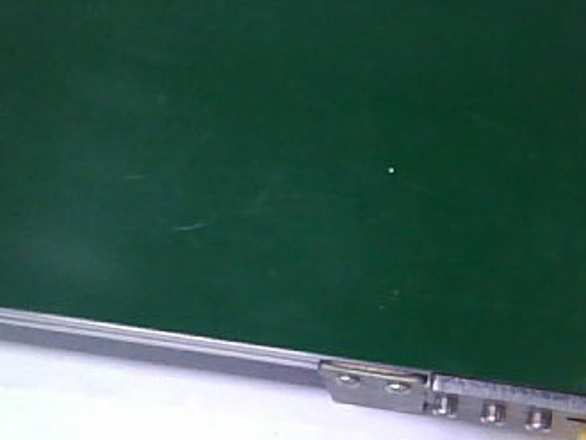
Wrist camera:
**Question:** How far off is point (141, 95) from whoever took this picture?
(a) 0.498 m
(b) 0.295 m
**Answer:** b

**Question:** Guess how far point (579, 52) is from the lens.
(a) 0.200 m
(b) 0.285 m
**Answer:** b

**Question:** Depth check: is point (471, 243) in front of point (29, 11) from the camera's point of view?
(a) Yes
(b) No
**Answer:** a

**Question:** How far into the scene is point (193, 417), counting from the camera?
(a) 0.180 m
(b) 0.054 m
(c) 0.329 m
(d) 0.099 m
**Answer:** c

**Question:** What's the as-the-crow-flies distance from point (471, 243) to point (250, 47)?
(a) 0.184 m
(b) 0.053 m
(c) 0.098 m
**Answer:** c

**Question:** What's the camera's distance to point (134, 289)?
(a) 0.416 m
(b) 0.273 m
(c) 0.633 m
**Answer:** b

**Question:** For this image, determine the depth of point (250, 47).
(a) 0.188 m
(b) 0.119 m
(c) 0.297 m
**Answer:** c

